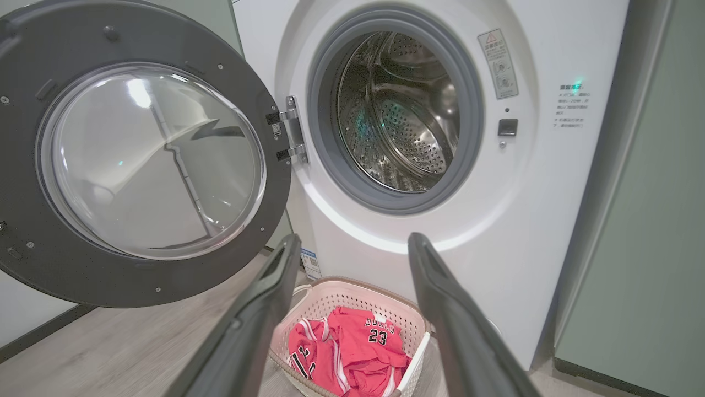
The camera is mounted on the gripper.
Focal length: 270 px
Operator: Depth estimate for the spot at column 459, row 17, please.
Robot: about 0.334m
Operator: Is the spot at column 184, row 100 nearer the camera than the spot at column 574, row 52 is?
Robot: no
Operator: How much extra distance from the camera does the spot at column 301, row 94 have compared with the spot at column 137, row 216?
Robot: about 0.136m
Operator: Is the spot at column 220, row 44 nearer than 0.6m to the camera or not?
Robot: yes
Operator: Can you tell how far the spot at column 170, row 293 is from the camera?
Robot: about 0.472m
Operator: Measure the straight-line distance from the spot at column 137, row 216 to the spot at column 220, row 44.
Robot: about 0.309m
